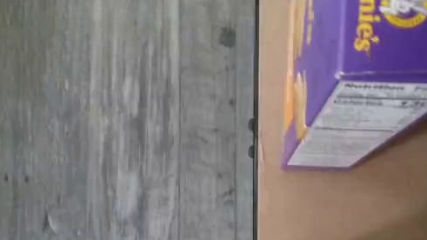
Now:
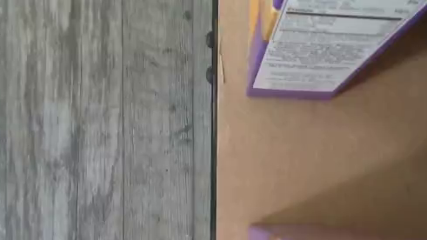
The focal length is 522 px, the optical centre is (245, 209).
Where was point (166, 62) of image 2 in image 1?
[214, 139]
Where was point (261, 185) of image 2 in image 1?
[293, 239]
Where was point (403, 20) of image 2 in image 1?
[394, 131]
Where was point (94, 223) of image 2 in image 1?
out of view
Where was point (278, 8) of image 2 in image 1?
[309, 125]
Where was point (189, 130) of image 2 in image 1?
[232, 192]
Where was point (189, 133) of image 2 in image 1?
[232, 195]
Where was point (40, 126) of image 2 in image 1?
[113, 192]
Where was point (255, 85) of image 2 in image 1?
[289, 163]
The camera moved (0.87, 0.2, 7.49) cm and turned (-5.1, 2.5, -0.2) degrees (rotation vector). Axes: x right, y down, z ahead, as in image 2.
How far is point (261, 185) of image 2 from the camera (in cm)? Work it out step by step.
Same point in image 1: (293, 239)
Lens distortion: small
Without the rotation = (293, 239) rotated by (5.1, -2.5, 0.2) degrees = (270, 193)
Disparity in x = 270 - 261 = 9 px, too small to triangulate
Depth: about 29.2 cm
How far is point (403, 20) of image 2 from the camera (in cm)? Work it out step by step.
Same point in image 1: (394, 131)
Lens distortion: small
Without the rotation = (394, 131) rotated by (5.1, -2.5, 0.2) degrees = (372, 84)
Disparity in y = 84 - 20 = 64 px
Pixels from centre = 84 - 209 = -125 px
Depth = (focal length * move down - pixels from centre * move ahead) / disparity = (522 * 0.2 - (-125) * 7.49) / 64 = (104.4 - (-936.25)) / 64 = 1040.65 / 64 = 16.3 cm
